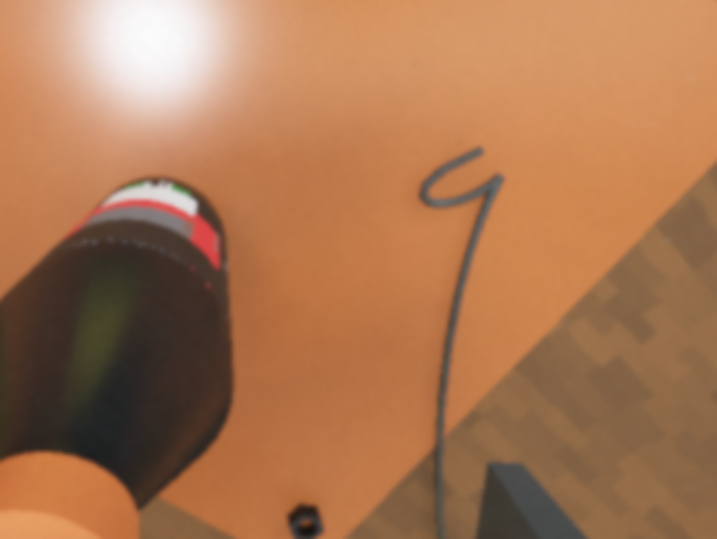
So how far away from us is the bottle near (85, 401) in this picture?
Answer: 3.6 in
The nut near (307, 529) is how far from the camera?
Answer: 12.7 in
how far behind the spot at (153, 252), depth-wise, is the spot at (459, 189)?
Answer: 5.9 in
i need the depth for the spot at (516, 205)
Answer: 11.5 in
